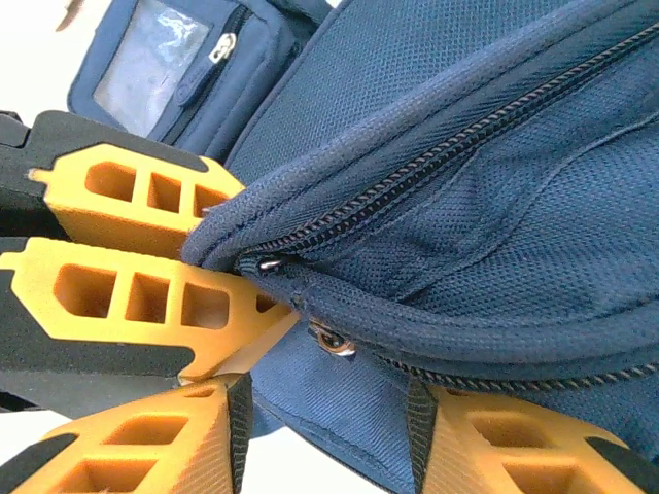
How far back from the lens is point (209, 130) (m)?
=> The depth is 0.199m.
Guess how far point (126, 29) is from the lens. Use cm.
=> Around 25.6cm.
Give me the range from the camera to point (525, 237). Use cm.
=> It's roughly 7.1cm from the lens.
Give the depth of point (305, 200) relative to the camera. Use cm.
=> I'd estimate 7.3cm.
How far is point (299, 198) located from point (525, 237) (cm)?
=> Around 4.1cm, point to point.
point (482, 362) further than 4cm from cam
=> Yes
